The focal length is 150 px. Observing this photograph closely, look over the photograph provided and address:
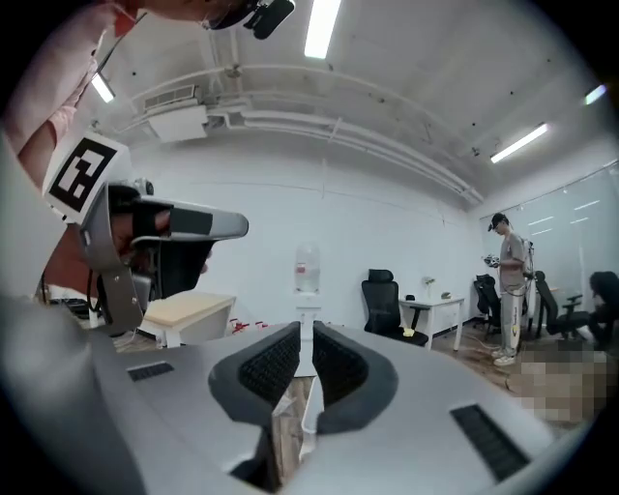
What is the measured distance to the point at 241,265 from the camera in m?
1.466

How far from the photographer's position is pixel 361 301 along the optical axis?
5.332 feet

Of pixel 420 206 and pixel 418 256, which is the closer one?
pixel 418 256

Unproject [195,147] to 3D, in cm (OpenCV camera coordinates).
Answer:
(-170.8, -155.2, 159.1)

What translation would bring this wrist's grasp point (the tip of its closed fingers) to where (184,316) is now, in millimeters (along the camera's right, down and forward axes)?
(-638, 288, 470)

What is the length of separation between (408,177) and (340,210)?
1655 mm

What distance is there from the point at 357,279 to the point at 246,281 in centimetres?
124.8

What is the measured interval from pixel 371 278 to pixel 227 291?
5.300 feet

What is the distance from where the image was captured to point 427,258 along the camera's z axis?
1921mm

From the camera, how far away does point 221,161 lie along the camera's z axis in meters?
1.623

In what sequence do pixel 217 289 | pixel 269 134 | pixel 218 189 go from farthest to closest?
pixel 269 134, pixel 218 189, pixel 217 289

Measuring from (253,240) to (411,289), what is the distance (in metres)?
2.155

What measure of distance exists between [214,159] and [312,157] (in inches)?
54.58

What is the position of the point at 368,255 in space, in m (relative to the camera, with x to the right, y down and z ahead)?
(0.725, 0.065, 1.737)

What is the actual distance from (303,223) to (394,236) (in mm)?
1271

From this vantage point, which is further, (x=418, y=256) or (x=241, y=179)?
(x=418, y=256)

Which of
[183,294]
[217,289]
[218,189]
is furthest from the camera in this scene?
[218,189]

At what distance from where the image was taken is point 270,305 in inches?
57.22

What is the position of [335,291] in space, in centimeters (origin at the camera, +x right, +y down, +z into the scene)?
(28.7, 46.1, 159.1)

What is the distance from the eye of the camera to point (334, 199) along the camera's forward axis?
1793 mm

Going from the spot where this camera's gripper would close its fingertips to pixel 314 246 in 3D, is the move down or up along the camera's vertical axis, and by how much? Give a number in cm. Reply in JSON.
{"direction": "up", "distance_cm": 9.6}

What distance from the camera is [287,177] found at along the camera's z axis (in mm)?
1738

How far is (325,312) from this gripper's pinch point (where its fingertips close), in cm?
157.2

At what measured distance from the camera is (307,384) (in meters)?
1.032

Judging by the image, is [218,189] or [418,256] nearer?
[218,189]

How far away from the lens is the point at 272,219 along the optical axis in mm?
1608

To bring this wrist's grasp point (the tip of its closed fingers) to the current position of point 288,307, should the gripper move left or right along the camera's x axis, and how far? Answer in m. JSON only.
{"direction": "left", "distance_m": 0.213}
